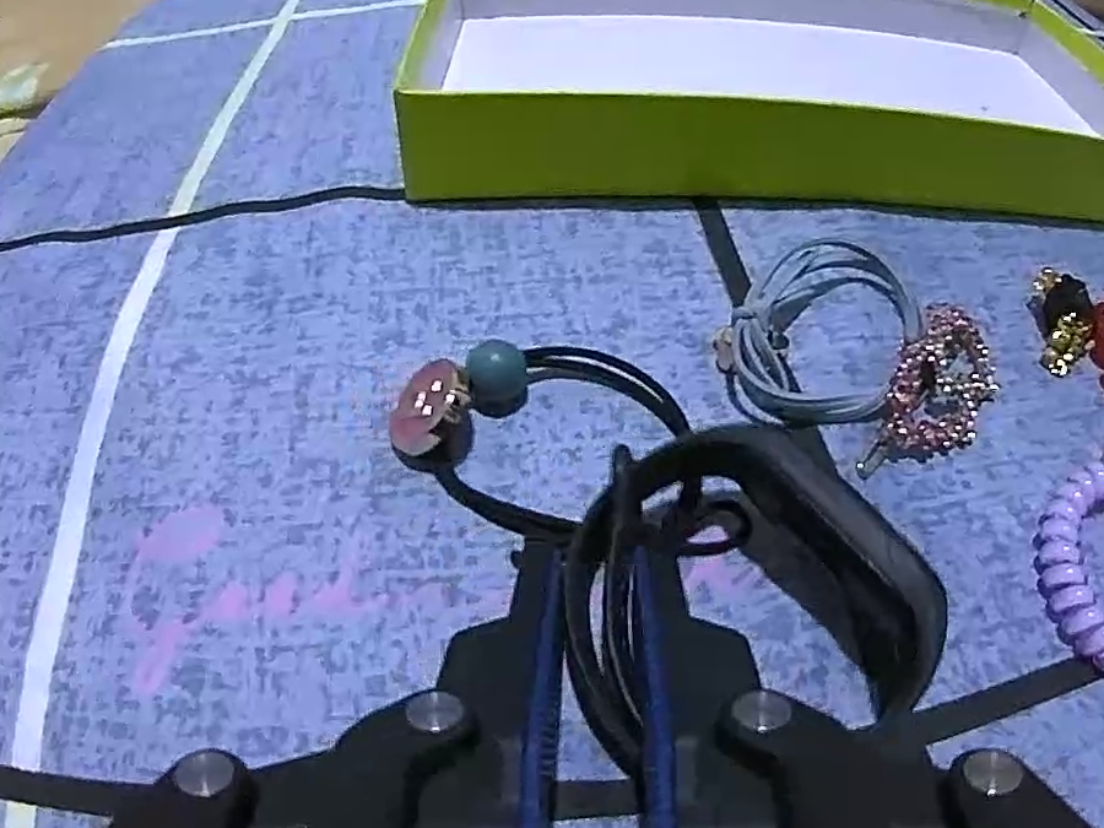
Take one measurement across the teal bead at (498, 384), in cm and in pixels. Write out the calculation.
Physical size: about 1.6 cm
Edge pixels: (488, 340), (506, 416)
Size in pixels = sqrt((506 - 488)^2 + (416 - 340)^2) = 78 px
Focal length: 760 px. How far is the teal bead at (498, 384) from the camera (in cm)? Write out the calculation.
Depth = focal length * physical size / size in pixels = 760 * 1.6 / 78 = 15.6 cm
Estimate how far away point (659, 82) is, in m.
0.26
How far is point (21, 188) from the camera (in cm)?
21.4
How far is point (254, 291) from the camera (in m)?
0.18
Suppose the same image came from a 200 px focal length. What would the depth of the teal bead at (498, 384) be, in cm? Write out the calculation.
Depth = focal length * physical size / size in pixels = 200 * 1.6 / 78 = 4.1 cm
